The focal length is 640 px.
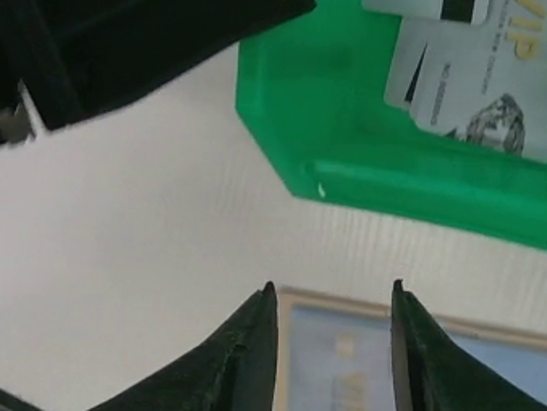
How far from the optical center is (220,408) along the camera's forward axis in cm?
8.8

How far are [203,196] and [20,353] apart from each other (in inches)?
7.09

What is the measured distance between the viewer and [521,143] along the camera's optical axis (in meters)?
0.242

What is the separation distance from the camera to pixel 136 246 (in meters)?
0.349

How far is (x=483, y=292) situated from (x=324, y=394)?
9.4 centimetres

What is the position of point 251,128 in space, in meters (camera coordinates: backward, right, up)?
(-0.219, -0.007, 0.026)

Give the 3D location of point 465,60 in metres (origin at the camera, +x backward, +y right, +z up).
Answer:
(-0.246, 0.076, 0.058)

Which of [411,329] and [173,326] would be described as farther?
[173,326]

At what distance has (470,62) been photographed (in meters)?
0.246

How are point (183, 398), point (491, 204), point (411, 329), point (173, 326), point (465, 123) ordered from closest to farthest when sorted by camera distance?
point (183, 398)
point (411, 329)
point (491, 204)
point (465, 123)
point (173, 326)

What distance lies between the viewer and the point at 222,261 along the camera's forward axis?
1.066 ft

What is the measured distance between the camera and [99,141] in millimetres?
343

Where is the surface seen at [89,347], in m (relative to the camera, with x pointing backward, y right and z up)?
(-0.383, -0.106, -0.083)

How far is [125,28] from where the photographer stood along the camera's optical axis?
0.560 feet

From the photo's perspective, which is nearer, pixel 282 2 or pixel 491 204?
pixel 282 2

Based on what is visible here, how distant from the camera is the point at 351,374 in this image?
297mm

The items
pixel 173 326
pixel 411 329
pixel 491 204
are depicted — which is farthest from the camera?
pixel 173 326

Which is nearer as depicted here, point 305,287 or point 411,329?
point 411,329

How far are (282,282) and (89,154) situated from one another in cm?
12.4

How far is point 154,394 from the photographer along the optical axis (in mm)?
90

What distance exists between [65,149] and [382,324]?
0.193 m

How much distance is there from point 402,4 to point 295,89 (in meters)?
0.062

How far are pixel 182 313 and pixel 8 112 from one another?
208 mm
